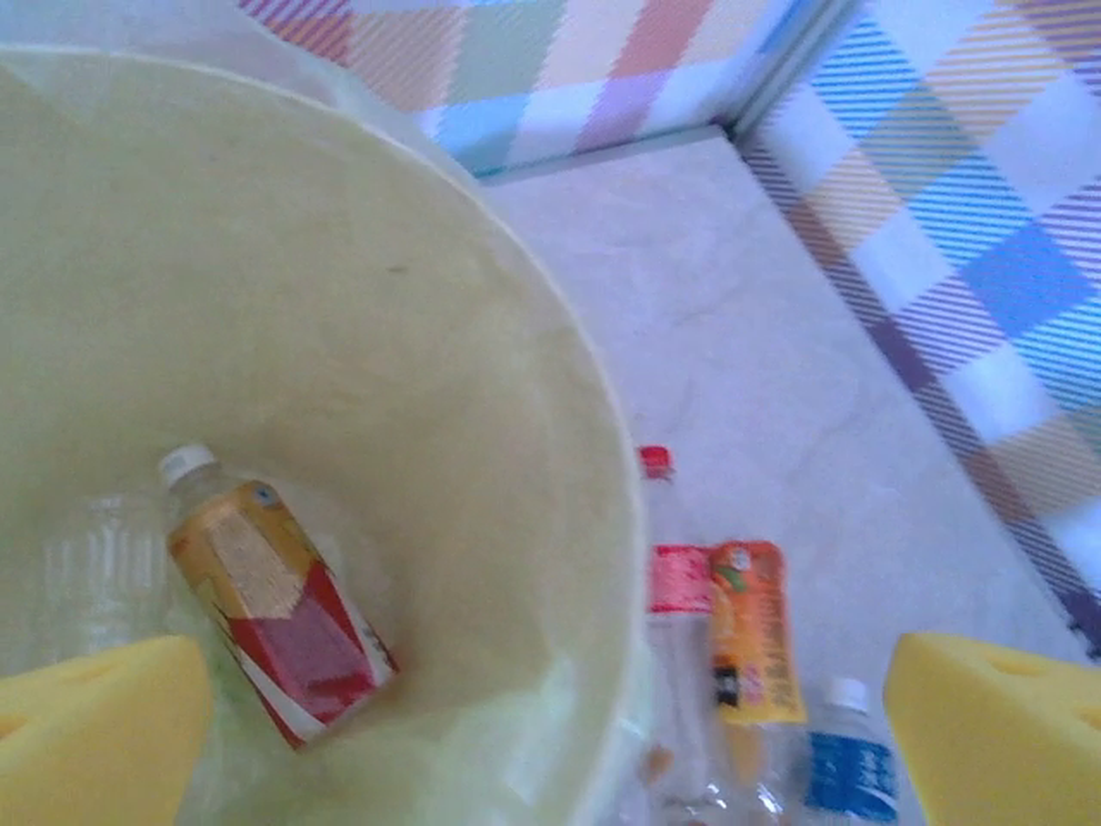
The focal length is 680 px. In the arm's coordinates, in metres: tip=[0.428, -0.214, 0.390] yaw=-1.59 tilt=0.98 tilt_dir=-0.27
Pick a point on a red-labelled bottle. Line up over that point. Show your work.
Red-labelled bottle: pixel (277, 610)
Where the gripper would land: (340, 741)
Error right in the image ~ -0.041 m
Error up in the image ~ 0.062 m
Image right, in the arm's axes = (cos(yaw), sin(yaw)) = (cos(-1.59), sin(-1.59)) = (-0.019, -1.000)
Image up, in the arm's axes = (-sin(yaw), cos(yaw)) = (1.000, -0.019)
Move = error right * image right + error up * image up = -0.041 * (-0.019, -1.000) + 0.062 * (1.000, -0.019) = (0.063, 0.040) m
Target = tip + move = (0.428, -0.214) + (0.063, 0.040) = (0.491, -0.174) m
Length of the move = sqrt(0.063**2 + 0.040**2) = 0.075 m
Lined up already (within 0.02 m)? 0.075 >= 0.02, so no
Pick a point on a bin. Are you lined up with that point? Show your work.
Bin: pixel (346, 310)
Where the gripper would land: (340, 741)
Error right in the image ~ -0.032 m
Error up in the image ~ 0.153 m
Image right, in the arm's axes = (cos(yaw), sin(yaw)) = (cos(-1.59), sin(-1.59)) = (-0.019, -1.000)
Image up, in the arm's axes = (-sin(yaw), cos(yaw)) = (1.000, -0.019)
Move = error right * image right + error up * image up = -0.032 * (-0.019, -1.000) + 0.153 * (1.000, -0.019) = (0.154, 0.029) m
Target = tip + move = (0.428, -0.214) + (0.154, 0.029) = (0.582, -0.185) m
Length of the move = sqrt(0.154**2 + 0.029**2) = 0.157 m
Lined up (within 0.02 m)? 0.157 >= 0.02, so no
